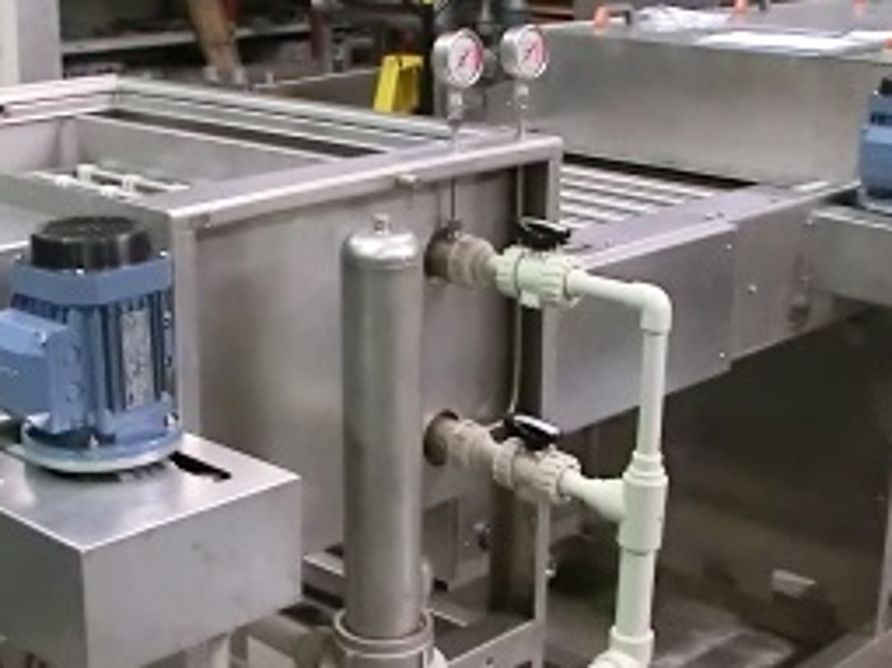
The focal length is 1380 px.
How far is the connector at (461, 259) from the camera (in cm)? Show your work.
Edge pixels: (425, 256), (496, 256)
Actual size ≈ 9.0 cm
Size in pixels = 496 - 425 = 71 px
Depth = focal length * actual size / size in pixels = 1380 * 9.0 / 71 = 174.9 cm
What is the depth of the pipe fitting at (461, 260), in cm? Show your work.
Edge pixels: (425, 256), (496, 256)
Actual size ≈ 9.0 cm
Size in pixels = 496 - 425 = 71 px
Depth = focal length * actual size / size in pixels = 1380 * 9.0 / 71 = 174.9 cm
